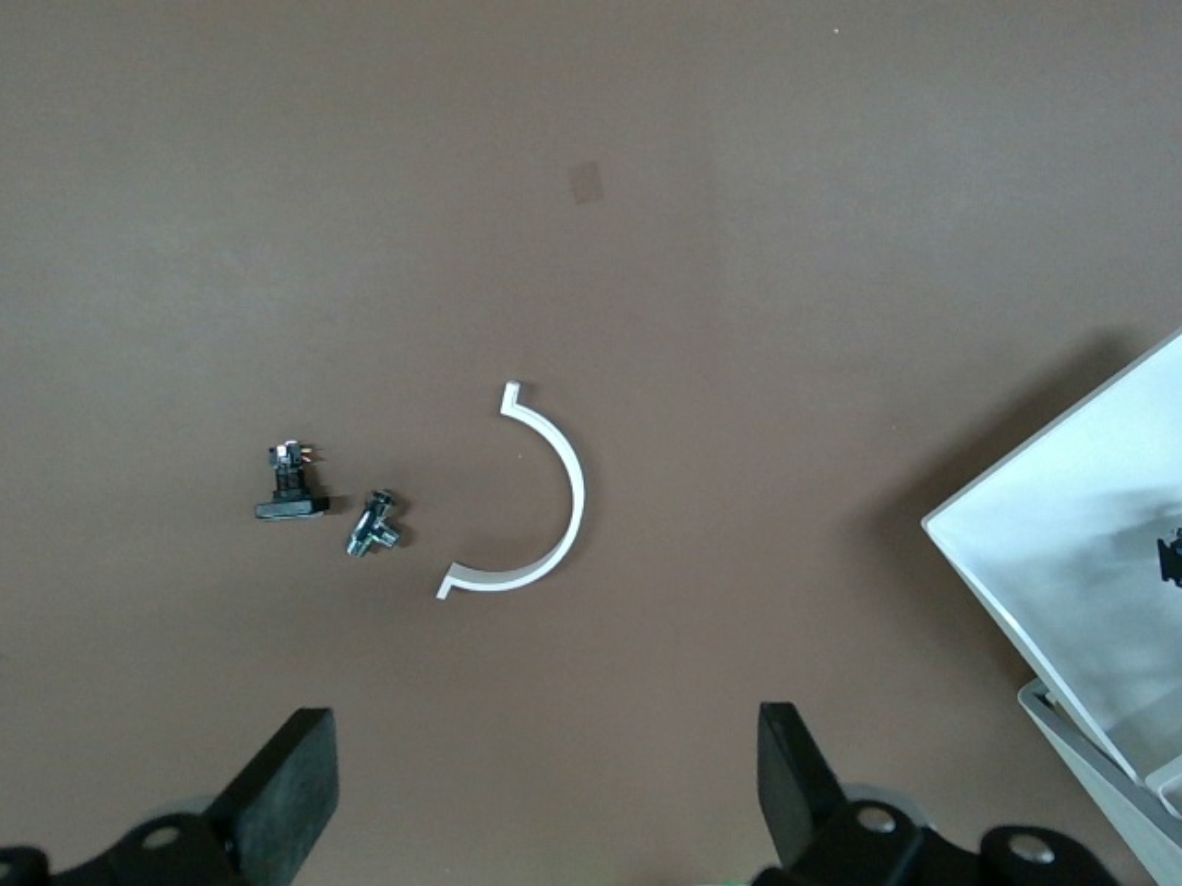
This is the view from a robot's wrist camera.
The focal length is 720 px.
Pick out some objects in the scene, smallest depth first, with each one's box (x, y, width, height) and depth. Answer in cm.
- white plastic bin: [923, 336, 259, 482]; 55.1 cm
- black mechanical part: [255, 439, 76, 82]; 59.9 cm
- black mechanical part: [345, 491, 56, 66]; 60.5 cm
- white curved plastic part: [436, 380, 149, 220]; 61.2 cm

